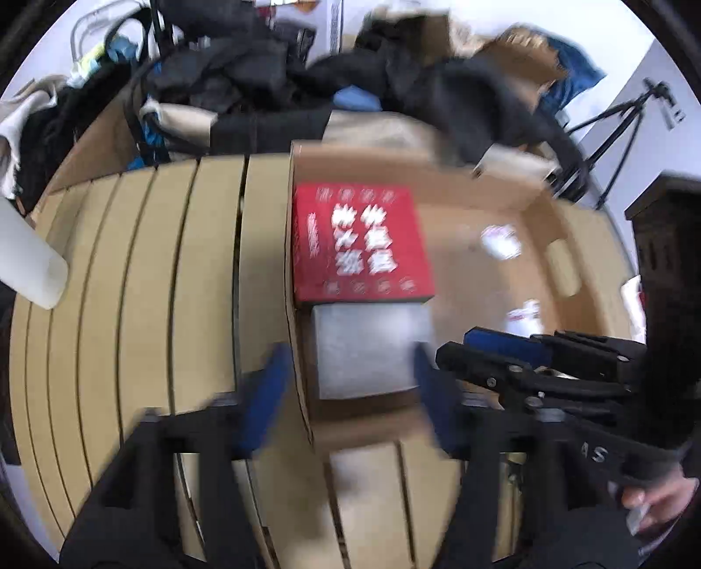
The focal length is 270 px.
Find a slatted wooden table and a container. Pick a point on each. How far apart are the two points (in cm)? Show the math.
Slatted wooden table: pixel (132, 284), depth ≈ 18.7 cm
Container: pixel (368, 350), depth ≈ 16.6 cm
Gap in the image plane ≈ 21.2 cm
Depth gap = 18.7 − 16.6 = 2.1 cm
Distance = √(gap in the image plane² + depth gap²) = √(21.2² + 2.1²) = 21.3 cm
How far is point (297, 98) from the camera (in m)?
0.318
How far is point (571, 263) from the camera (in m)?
0.238
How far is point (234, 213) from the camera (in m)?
0.235
